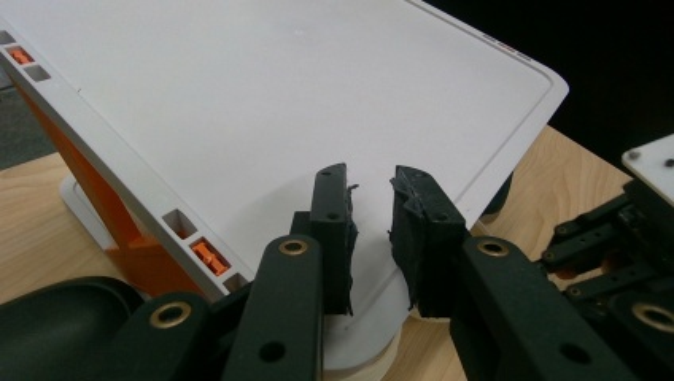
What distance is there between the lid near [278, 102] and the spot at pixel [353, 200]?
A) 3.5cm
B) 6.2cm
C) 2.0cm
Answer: B
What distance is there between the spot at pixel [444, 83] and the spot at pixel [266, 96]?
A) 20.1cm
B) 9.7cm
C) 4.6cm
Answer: B
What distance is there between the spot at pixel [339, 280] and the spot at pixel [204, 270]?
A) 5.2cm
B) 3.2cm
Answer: B
